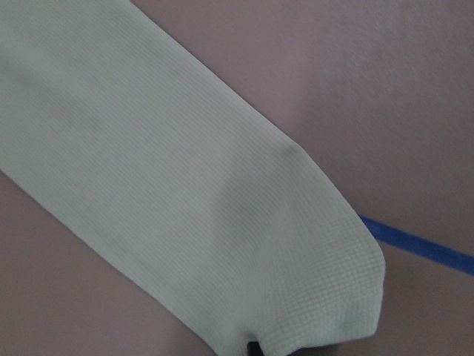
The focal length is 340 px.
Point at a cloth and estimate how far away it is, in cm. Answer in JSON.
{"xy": [124, 136], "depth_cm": 22.9}
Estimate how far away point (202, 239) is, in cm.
21.6
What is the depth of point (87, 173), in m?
0.232
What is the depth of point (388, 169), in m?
0.203
